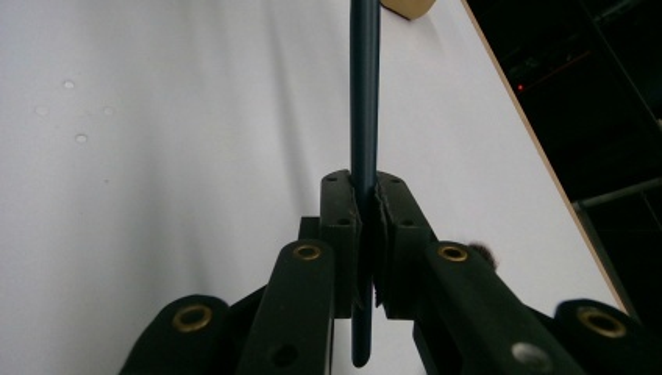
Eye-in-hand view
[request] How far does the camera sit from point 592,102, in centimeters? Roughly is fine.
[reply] 147 centimeters
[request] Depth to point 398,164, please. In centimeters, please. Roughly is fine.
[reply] 22 centimeters
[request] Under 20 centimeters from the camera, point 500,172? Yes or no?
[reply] no
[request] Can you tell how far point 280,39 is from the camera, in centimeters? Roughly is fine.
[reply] 20 centimeters
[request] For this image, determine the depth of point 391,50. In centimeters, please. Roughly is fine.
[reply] 28 centimeters
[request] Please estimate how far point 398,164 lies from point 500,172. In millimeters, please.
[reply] 144 millimeters
